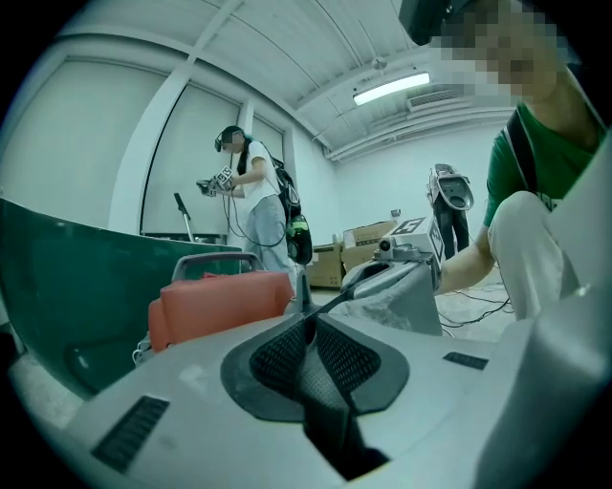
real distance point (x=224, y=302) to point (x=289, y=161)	2346 mm
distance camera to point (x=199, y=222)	1117 mm
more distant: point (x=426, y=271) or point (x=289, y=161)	point (x=289, y=161)
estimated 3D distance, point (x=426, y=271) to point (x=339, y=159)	3509 mm
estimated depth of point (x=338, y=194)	3042 mm
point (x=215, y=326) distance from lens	107 mm
